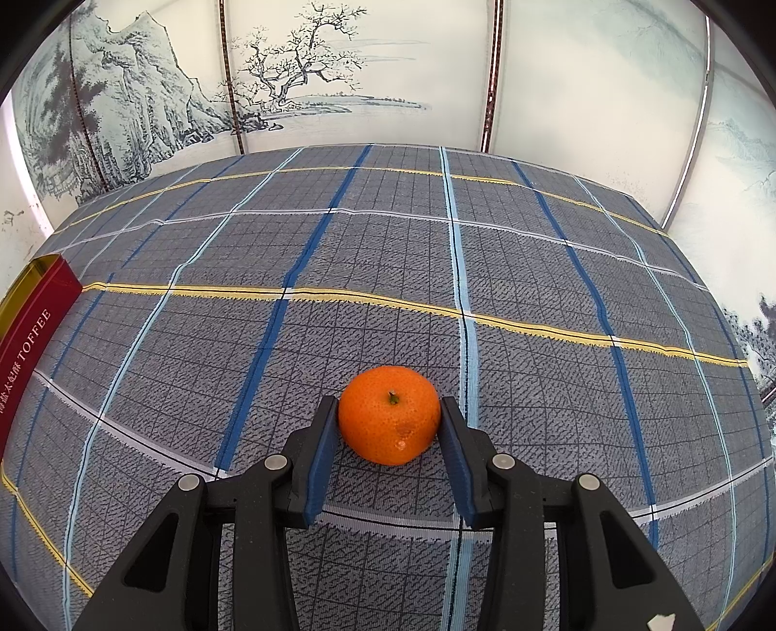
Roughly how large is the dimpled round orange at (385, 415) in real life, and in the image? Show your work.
Actual size ≈ 3.7 cm
Opposite edges: (338, 415), (440, 415)
Size in the image = 440 − 338 = 102 px
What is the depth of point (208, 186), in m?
0.311
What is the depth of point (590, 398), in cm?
12.8
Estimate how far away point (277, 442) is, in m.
0.117
